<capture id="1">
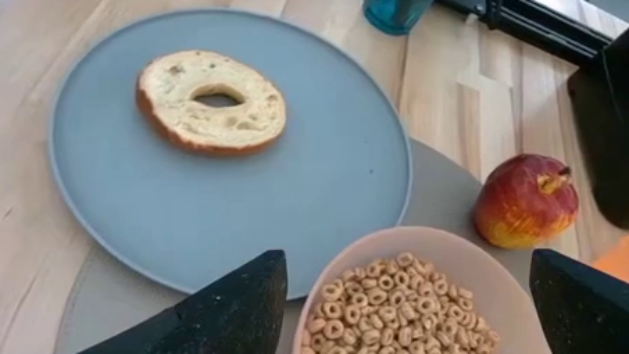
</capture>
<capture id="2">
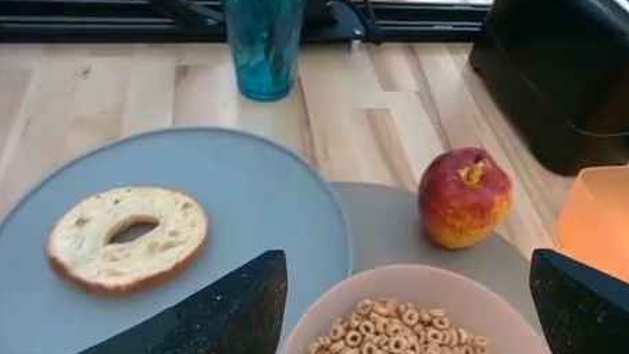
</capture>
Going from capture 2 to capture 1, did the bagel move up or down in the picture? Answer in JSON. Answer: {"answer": "up"}
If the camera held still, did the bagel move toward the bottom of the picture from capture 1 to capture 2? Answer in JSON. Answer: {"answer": "yes"}
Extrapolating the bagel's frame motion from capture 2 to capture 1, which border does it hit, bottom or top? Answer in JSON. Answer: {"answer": "top"}
